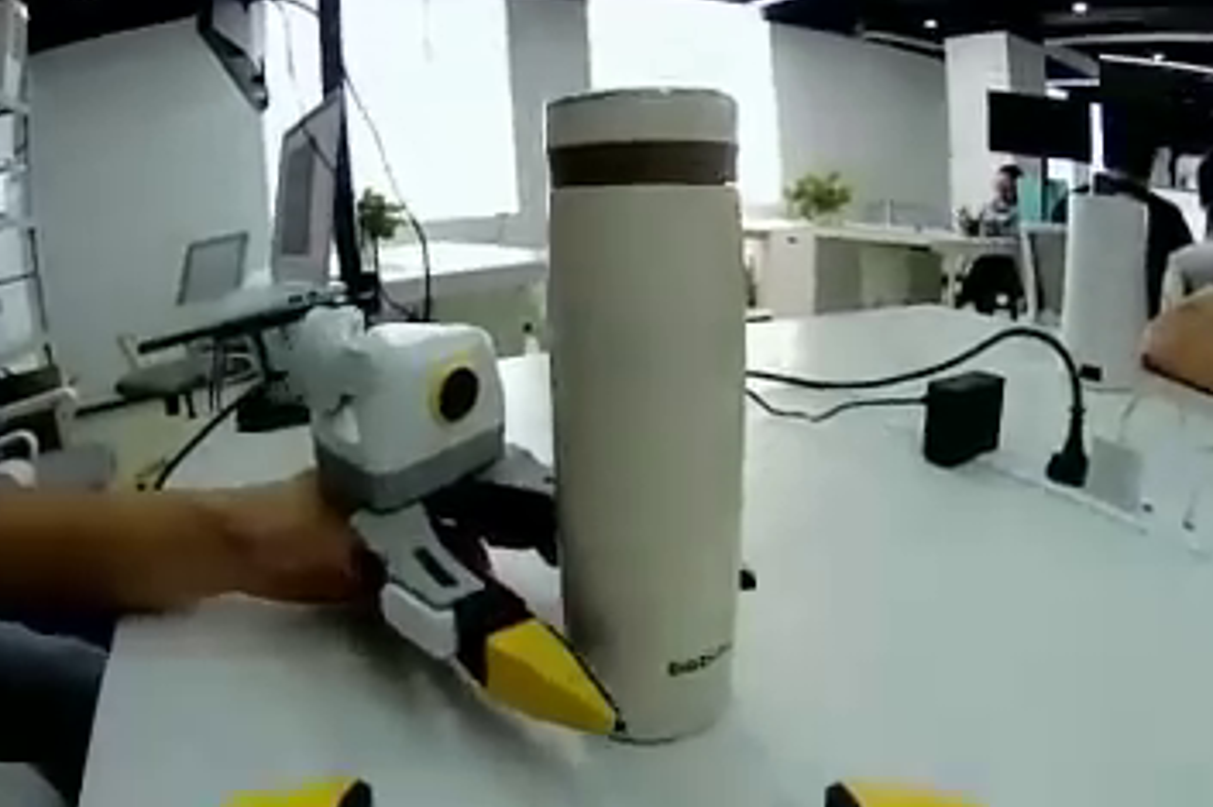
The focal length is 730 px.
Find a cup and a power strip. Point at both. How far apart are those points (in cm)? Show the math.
Cup: at (644, 406), depth: about 21.4 cm
Power strip: at (1108, 509), depth: about 39.3 cm
Gap across the image: about 33.1 cm
Depth gap = 39.3 - 21.4 = 17.9 cm
Straight-line distance = sqrt(gap across the image^2 + depth gap^2) = sqrt(33.1^2 + 17.9^2) = 37.6 cm
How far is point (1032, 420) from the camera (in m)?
0.562
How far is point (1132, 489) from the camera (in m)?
0.386
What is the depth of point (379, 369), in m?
0.261
